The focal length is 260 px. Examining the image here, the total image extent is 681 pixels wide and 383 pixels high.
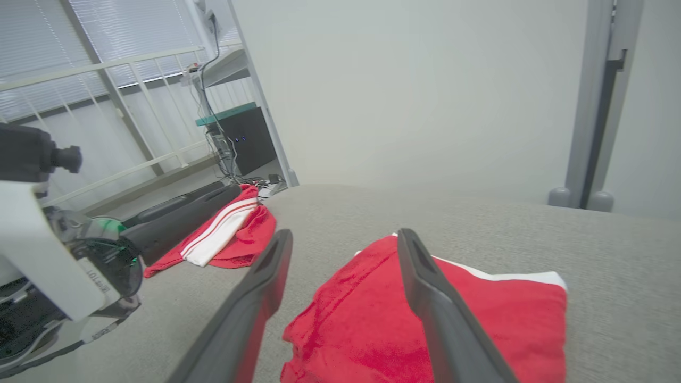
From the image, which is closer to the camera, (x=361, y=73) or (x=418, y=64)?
(x=418, y=64)

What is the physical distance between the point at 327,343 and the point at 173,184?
2990mm

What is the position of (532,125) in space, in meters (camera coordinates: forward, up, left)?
(0.544, 0.186, -0.407)

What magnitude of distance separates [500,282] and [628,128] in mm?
522

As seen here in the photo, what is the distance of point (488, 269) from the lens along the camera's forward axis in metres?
0.25

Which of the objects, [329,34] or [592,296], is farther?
[329,34]

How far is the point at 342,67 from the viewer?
76.0cm

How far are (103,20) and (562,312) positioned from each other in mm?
3269

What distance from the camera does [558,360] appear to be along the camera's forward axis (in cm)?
14.1

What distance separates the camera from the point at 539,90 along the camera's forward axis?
0.51 m

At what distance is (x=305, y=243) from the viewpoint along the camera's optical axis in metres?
0.37

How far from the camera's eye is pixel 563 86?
48.1 cm

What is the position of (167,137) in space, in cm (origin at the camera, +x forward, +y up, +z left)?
(255.8, 74.8, 169.9)

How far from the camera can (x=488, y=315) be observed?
0.17 meters

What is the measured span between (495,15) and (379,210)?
0.46 metres

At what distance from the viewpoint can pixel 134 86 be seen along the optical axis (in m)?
2.31

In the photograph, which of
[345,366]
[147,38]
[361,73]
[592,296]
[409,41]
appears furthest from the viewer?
[147,38]
